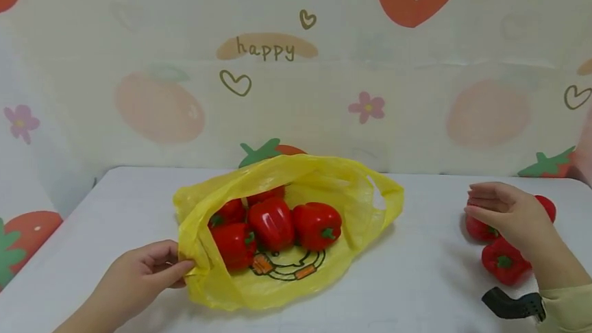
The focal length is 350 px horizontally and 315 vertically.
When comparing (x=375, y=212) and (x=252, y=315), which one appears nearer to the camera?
(x=252, y=315)

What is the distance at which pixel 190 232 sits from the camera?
1.489ft

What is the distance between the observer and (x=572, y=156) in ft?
2.238

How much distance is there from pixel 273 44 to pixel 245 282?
408mm

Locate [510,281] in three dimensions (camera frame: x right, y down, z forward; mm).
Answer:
(317, 190, 484)

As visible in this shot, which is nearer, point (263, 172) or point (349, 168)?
point (263, 172)

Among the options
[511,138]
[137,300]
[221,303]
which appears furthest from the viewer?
[511,138]

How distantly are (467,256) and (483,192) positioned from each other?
0.511ft

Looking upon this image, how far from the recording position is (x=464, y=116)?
634 millimetres

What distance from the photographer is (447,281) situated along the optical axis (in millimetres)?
514

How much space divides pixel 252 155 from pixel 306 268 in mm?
292

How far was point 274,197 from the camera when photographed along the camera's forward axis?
60.2 centimetres

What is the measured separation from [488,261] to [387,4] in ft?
1.509

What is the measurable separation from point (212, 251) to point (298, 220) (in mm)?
142

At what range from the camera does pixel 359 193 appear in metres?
0.583

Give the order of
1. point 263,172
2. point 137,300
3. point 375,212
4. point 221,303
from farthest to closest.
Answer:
point 375,212 → point 263,172 → point 221,303 → point 137,300

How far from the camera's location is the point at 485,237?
1.826 ft

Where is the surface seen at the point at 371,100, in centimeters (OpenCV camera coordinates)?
(13.9, -13.6, 63.8)

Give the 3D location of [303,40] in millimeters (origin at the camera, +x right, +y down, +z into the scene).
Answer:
(13, -223, 562)

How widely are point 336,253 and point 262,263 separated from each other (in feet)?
0.385

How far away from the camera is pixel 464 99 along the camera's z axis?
61.0 centimetres

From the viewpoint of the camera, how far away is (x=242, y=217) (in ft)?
1.995

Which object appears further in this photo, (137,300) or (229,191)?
(229,191)
